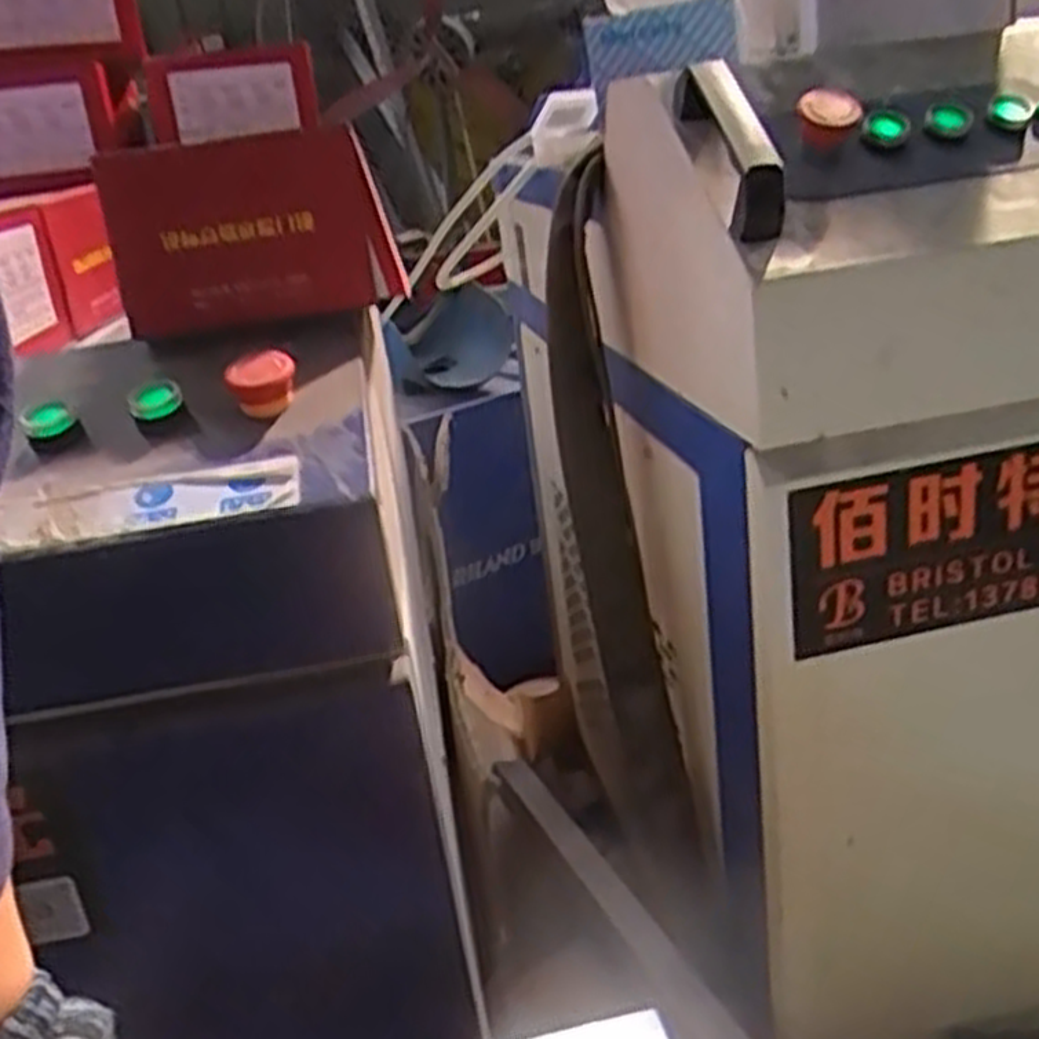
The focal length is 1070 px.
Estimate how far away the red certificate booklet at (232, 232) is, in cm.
62.4
